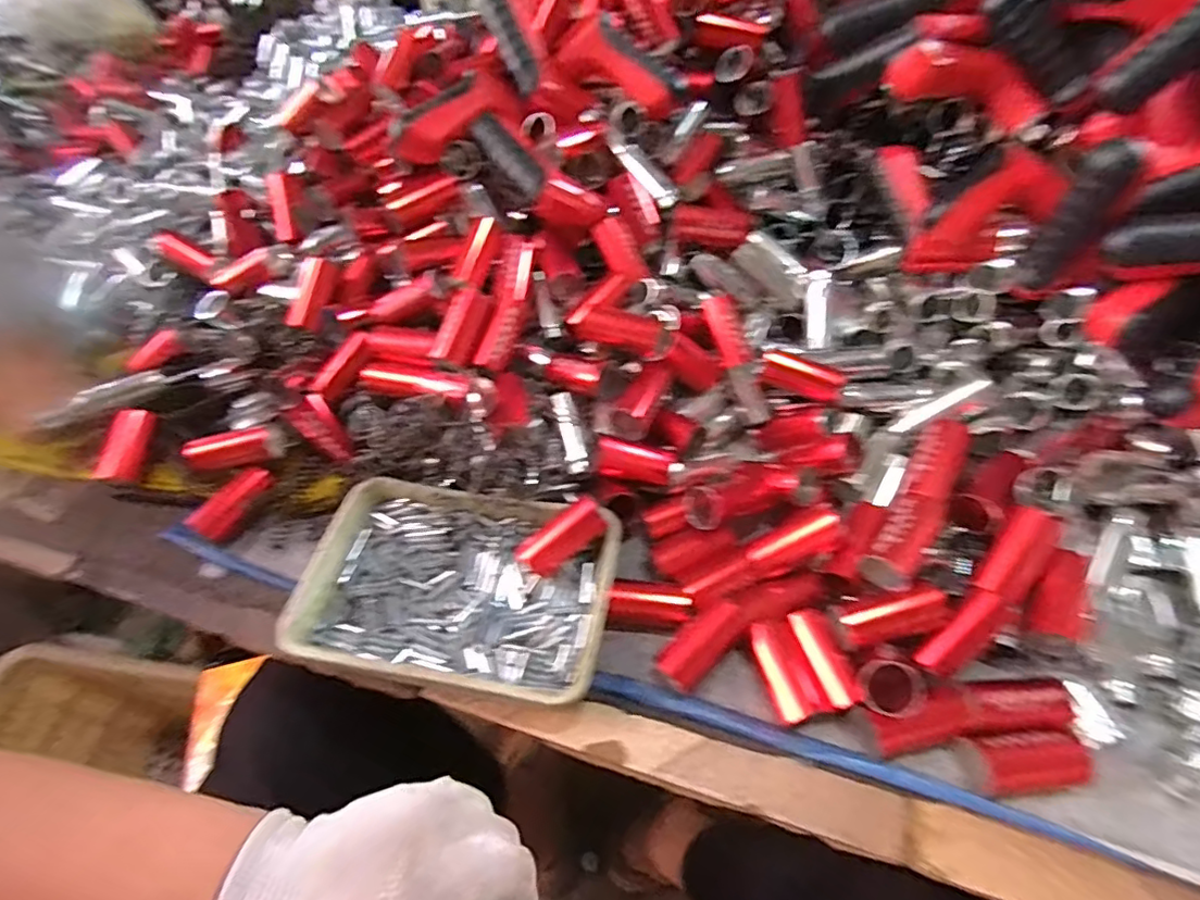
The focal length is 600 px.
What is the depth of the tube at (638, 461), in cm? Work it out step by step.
Endpoints: (597, 444), (682, 467)
Real size: about 6.6 cm
Size in pixels = sqrt((682 - 597)^2 + (467 - 444)^2) = 88 px
Distance = focal length * real size / size in pixels = 600 * 6.6 / 88 = 45.0 cm
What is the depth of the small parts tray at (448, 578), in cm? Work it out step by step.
Endpoints: (305, 567), (608, 611)
Real size: about 21.2 cm
Size in pixels = sqrt((608 - 305)^2 + (611 - 567)^2) = 306 px
Distance = focal length * real size / size in pixels = 600 * 21.2 / 306 = 41.6 cm
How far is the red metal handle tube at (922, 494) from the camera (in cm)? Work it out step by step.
Endpoints: (960, 421), (880, 588)
Real size: about 12.1 cm
Size in pixels = sqrt((960 - 880)^2 + (588 - 421)^2) = 185 px
Distance = focal length * real size / size in pixels = 600 * 12.1 / 185 = 39.2 cm
